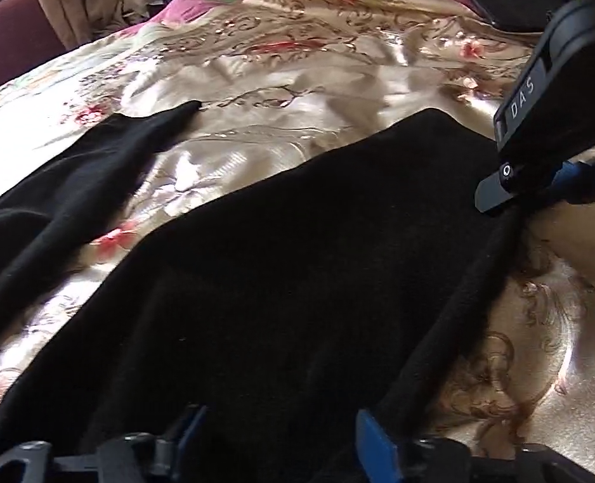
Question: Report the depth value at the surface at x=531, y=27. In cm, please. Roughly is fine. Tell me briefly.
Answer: In this image, the depth of the surface at x=531, y=27 is roughly 45 centimeters.

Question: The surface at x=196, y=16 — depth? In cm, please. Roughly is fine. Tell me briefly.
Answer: The range from the camera to the surface at x=196, y=16 is 74 centimeters.

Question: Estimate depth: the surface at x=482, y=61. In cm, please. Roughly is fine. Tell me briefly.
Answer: The surface at x=482, y=61 appears at a camera distance of 43 centimeters.

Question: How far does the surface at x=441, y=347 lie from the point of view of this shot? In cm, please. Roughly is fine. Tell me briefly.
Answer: The distance between the lens and the surface at x=441, y=347 is 16 centimeters.

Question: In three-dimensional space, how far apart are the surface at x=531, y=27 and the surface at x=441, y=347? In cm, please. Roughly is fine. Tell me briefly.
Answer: Measured in 3D, the distance from the surface at x=531, y=27 to the surface at x=441, y=347 is 46 centimeters.

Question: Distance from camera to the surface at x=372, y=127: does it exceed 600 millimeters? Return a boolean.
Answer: False

